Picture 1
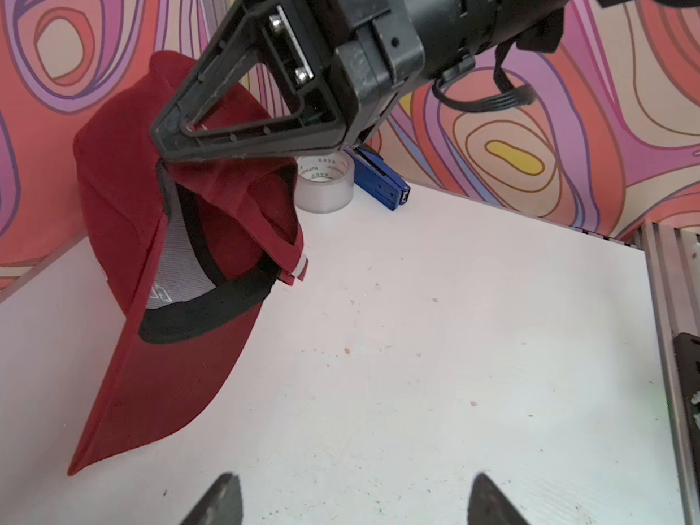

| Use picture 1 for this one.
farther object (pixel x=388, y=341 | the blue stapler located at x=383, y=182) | The blue stapler located at x=383, y=182. |
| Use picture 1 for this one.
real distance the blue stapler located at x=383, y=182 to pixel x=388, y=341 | 10 inches. |
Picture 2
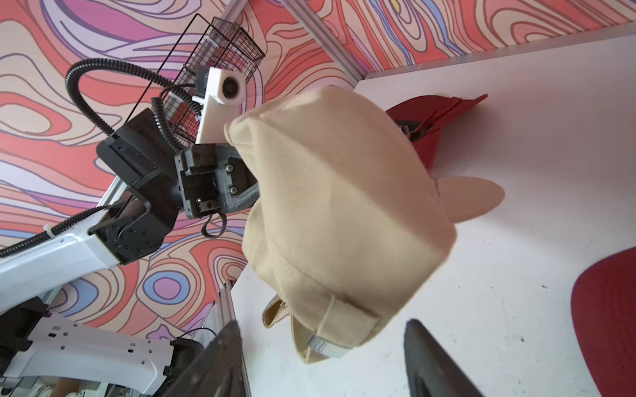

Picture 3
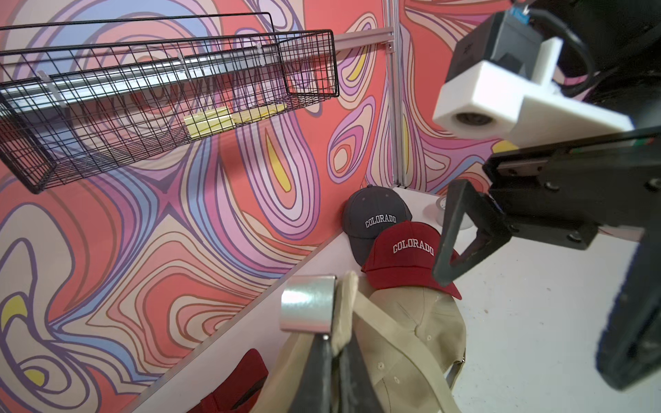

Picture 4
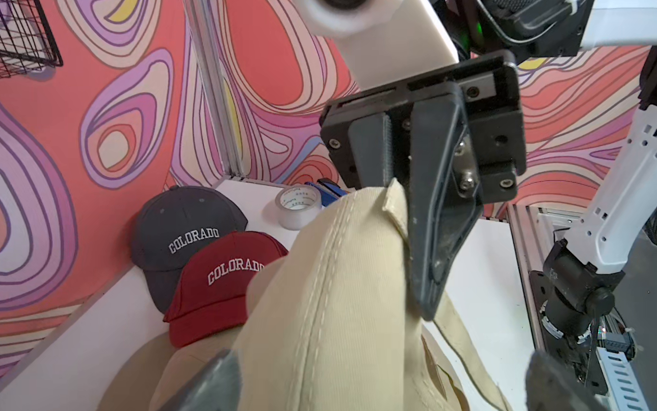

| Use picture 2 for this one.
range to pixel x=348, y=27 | 26 inches. |
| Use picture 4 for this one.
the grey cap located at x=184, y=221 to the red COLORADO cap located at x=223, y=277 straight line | 6 inches. |
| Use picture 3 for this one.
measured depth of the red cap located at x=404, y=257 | 18 inches. |
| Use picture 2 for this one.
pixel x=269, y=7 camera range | 27 inches. |
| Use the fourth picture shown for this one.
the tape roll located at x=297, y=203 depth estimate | 28 inches. |
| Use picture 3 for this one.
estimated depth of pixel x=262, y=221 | 22 inches. |
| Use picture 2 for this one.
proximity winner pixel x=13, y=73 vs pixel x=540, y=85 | Pixel x=540, y=85. |
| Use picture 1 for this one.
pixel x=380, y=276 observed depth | 19 inches. |
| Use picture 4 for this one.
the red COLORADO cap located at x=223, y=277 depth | 20 inches. |
